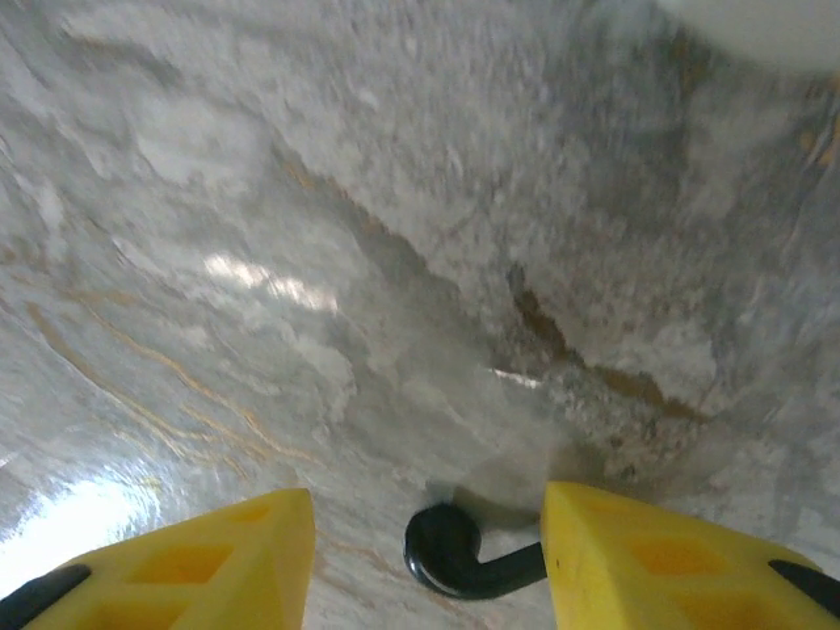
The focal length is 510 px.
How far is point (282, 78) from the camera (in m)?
0.07
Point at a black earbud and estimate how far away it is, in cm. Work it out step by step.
Location: (441, 534)
Endpoints: (406, 531), (527, 584)
Size in pixels = √((527 - 406)² + (584 - 531)²) = 132 px
Actual size ≈ 2.5 cm
Depth = focal length × actual size / size in pixels = 510 × 2.5 / 132 = 9.7 cm
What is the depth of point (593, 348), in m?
0.08
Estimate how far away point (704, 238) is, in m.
0.07
